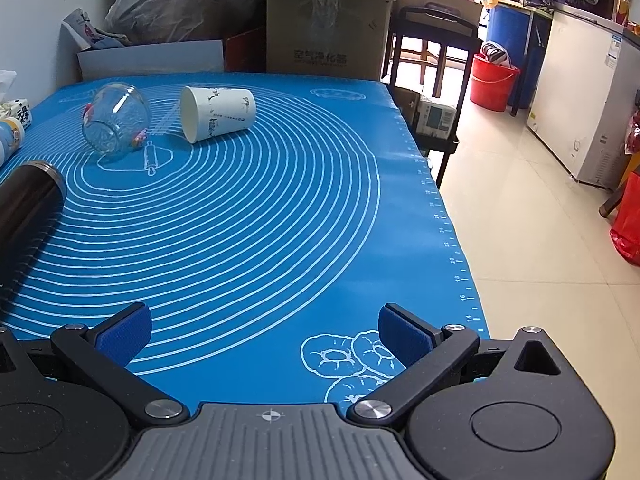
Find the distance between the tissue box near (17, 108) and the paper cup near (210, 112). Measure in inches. about 14.1 inches
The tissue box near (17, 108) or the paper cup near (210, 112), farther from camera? the tissue box
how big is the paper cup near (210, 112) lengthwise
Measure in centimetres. about 9.0 centimetres
